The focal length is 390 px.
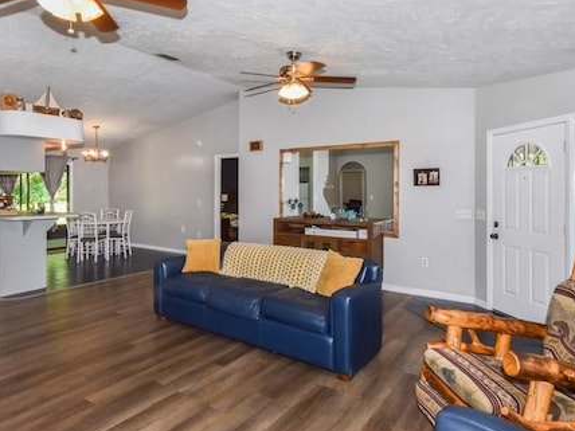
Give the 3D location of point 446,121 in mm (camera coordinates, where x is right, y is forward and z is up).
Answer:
(2011, 5121, 1218)

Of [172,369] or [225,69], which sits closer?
[172,369]

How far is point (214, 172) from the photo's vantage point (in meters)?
7.99

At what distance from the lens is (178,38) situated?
385 cm

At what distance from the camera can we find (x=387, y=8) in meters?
2.72

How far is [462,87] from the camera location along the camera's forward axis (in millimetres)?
4916

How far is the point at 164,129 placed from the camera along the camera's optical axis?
344 inches

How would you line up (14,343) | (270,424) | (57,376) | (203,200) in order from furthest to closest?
(203,200) > (14,343) > (57,376) > (270,424)

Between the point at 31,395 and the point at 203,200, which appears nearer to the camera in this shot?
the point at 31,395

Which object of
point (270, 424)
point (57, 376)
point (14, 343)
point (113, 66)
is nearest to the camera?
point (270, 424)

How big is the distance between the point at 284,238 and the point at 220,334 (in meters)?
2.58

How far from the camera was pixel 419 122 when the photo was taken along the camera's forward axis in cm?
528

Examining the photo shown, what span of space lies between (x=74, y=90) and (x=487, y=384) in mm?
6258

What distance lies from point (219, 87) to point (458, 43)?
444 centimetres

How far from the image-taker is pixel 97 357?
3.19 meters

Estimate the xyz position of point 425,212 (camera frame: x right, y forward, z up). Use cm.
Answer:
(179, 536, 6)

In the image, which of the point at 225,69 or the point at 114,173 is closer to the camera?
the point at 225,69

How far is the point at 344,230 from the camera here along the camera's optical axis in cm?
553

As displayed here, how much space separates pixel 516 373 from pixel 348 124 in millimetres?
4607

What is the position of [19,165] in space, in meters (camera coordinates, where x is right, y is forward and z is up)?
(-3.64, 5.00, 0.68)

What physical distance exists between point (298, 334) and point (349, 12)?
8.08 feet

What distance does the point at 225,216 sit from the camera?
8.16m

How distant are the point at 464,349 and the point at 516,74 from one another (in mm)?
3101
